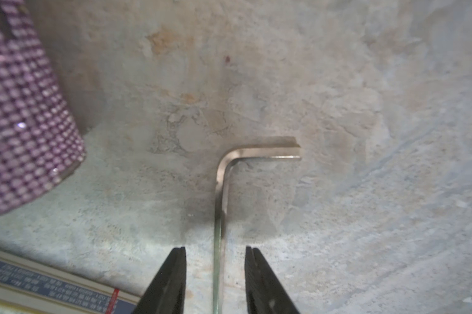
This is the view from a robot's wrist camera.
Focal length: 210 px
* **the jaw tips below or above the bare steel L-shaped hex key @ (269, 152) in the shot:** Below
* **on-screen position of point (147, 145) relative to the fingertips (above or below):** Above
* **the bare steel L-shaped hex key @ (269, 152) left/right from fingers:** Right 19 mm
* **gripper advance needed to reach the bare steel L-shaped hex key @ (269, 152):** 7 mm
